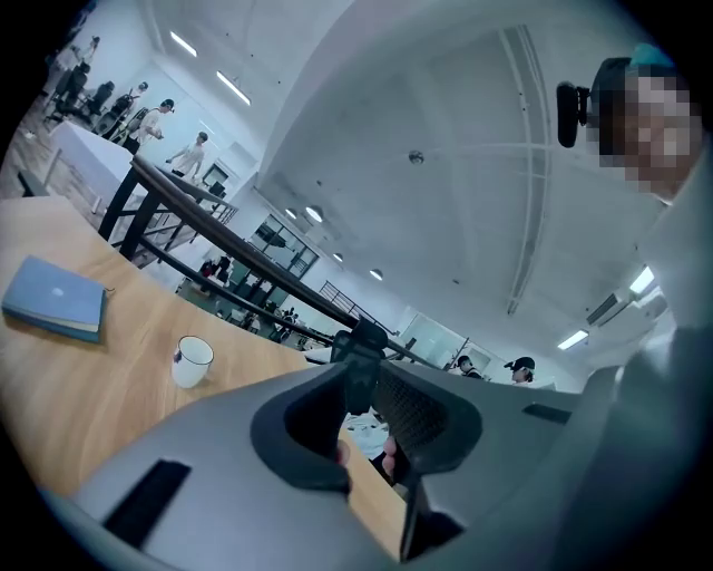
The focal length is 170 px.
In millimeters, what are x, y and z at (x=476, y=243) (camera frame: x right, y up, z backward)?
(2328, 753, -2883)

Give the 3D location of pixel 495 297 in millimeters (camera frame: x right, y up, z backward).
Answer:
(3637, -410, -3741)

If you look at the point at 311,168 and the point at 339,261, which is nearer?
the point at 311,168

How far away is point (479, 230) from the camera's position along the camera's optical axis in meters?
2.595

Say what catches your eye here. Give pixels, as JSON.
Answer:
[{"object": "mug", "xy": [191, 361]}]

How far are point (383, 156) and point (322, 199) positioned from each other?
241.0 centimetres

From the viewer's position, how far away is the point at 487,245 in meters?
2.743

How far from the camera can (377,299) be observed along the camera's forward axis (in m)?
6.154

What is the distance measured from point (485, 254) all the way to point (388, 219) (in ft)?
7.387

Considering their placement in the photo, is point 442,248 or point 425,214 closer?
point 425,214

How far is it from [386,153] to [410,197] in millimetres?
935

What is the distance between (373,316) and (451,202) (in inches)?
173.91

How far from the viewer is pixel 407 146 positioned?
2.035 m

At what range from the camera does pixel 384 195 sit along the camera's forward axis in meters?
3.174

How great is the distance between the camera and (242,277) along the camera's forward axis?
5450mm

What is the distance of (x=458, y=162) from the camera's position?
6.044ft

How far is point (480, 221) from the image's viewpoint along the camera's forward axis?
243.9 centimetres

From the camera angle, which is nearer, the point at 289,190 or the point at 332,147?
the point at 332,147
